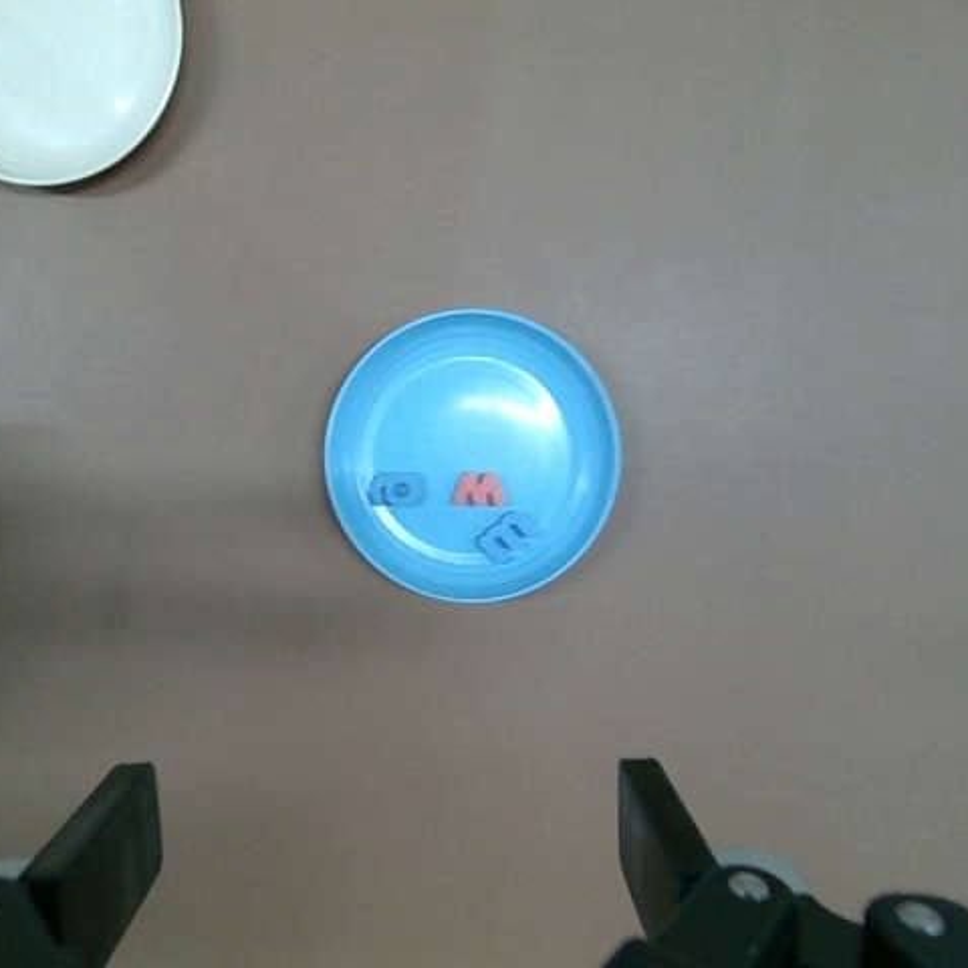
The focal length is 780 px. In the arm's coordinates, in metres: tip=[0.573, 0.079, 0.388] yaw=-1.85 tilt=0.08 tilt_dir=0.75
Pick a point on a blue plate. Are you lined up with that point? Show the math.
Blue plate: pixel (458, 382)
Spot straight below the gripper: (458, 530)
Gap right in the picture: about 0.002 m
Gap up in the picture: about 0.103 m
Picture right, in the arm's axes = (cos(yaw), sin(yaw)) = (cos(-1.85), sin(-1.85)) = (-0.276, -0.961)
Picture up, in the arm's axes = (-sin(yaw), cos(yaw)) = (0.961, -0.276)
Move = gap right * picture right + gap up * picture up = 0.002 * (-0.276, -0.961) + 0.103 * (0.961, -0.276) = (0.098, -0.030) m
Target = tip + move = (0.573, 0.079) + (0.098, -0.030) = (0.671, 0.049) m
Length of the move = sqrt(0.098^2 + (-0.030)^2) = 0.102 m
Lined up (within 0.02 m)? 0.102 >= 0.02, so no
